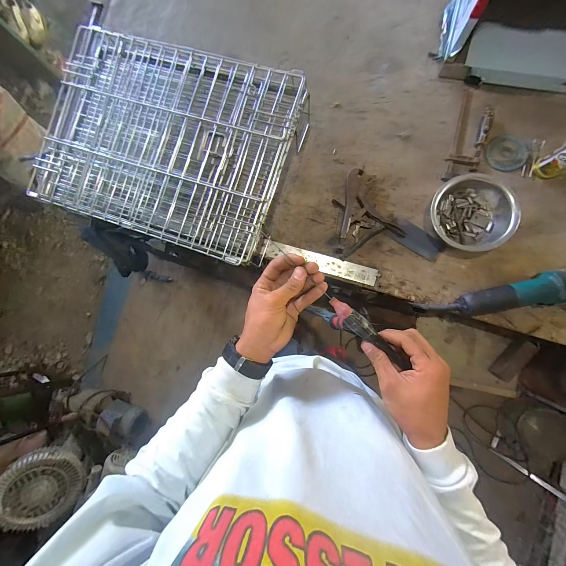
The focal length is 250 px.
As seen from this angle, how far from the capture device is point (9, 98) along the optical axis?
164.8cm

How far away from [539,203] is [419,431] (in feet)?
2.207

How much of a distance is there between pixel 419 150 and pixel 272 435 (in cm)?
75.9

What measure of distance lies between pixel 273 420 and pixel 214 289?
4.449 ft

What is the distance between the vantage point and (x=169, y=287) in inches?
58.22

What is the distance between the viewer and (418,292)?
0.626 meters

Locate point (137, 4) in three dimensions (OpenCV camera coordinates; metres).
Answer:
(-0.515, -0.986, 0.873)

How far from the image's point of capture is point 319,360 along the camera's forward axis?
45.0cm

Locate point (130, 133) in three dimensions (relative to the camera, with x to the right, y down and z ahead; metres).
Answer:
(-0.389, -0.382, 0.631)

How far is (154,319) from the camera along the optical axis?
1.491 metres

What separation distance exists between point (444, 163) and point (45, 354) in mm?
2589

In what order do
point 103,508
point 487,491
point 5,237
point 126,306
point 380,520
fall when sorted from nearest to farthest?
point 380,520 → point 103,508 → point 126,306 → point 487,491 → point 5,237

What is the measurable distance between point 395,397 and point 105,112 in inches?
36.12

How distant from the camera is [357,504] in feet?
0.643

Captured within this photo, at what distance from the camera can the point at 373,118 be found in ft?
2.334

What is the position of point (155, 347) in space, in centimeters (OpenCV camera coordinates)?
(-77.7, 39.6, 150.5)

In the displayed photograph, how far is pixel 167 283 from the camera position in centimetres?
146.5

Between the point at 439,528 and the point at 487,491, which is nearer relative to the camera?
the point at 439,528

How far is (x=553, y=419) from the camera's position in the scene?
3.702ft

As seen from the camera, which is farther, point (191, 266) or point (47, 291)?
point (47, 291)

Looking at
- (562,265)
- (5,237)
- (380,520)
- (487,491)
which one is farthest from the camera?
(5,237)

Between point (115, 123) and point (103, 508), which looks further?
point (115, 123)

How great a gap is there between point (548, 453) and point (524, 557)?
752 millimetres
